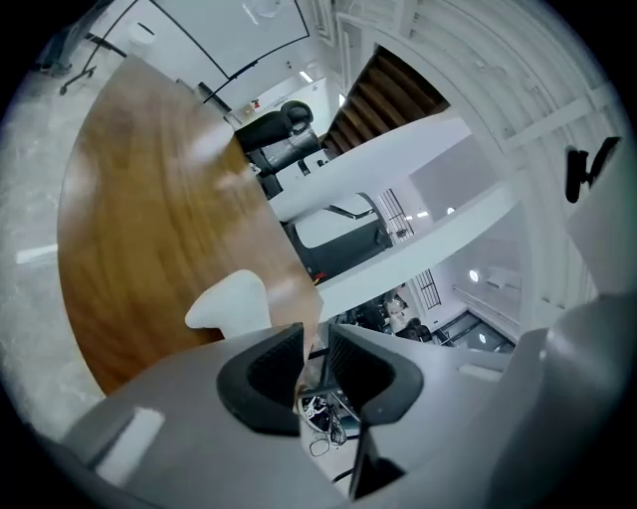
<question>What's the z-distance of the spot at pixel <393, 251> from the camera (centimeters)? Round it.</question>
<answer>Roughly 97 centimeters from the viewpoint.</answer>
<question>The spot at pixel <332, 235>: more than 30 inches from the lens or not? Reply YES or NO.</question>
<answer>YES</answer>
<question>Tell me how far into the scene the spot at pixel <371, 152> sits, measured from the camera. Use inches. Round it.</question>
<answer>40 inches from the camera.</answer>
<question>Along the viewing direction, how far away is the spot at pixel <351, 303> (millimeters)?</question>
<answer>About 958 millimeters.</answer>
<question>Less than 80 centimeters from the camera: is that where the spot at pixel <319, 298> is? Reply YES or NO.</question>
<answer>YES</answer>
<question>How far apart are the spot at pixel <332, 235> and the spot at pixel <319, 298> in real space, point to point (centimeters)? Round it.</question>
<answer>I'd say 86 centimeters.</answer>
